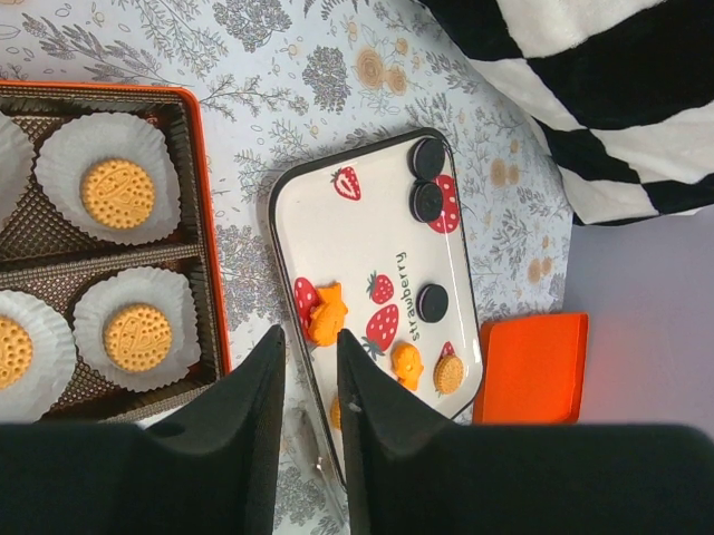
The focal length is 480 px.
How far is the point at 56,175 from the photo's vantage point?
0.956 ft

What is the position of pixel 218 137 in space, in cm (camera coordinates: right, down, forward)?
(-11.3, -10.6, 38.2)

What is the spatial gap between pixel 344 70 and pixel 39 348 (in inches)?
14.09

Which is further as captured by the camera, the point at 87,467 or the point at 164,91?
the point at 164,91

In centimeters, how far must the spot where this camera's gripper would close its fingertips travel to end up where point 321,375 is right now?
33.8

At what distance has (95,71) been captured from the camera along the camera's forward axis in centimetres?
31.5

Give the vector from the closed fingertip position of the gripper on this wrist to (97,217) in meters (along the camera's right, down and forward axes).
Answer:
(-0.159, -0.053, 0.157)

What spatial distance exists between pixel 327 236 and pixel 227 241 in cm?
10.7

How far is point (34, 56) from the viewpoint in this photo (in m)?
0.290

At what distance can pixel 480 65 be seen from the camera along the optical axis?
1.769 ft

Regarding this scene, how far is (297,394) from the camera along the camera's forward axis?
45.9cm

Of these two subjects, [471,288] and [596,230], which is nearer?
[471,288]

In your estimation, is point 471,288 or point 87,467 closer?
point 87,467

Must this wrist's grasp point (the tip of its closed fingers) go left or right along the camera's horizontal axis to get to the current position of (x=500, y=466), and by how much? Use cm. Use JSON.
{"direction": "right", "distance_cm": 2.4}

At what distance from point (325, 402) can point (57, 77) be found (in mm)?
357

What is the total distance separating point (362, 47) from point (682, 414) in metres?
0.733

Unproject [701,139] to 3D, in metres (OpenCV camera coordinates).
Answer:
(0.384, -0.143, 0.566)

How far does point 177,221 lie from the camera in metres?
0.341

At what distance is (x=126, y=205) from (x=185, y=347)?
0.113m

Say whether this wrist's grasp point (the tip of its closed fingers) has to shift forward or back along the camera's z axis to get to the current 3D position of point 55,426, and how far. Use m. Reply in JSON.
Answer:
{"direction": "back", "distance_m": 0.116}

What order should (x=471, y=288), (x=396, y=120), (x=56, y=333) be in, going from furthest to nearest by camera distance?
(x=471, y=288)
(x=396, y=120)
(x=56, y=333)

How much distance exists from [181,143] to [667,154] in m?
0.560

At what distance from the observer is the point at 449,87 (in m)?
0.583

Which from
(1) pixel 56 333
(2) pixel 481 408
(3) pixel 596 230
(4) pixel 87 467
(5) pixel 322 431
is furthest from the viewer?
(3) pixel 596 230

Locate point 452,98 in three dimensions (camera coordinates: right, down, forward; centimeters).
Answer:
(11.3, -20.4, 58.9)

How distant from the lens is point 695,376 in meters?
0.768

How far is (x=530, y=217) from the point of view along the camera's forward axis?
2.430 ft
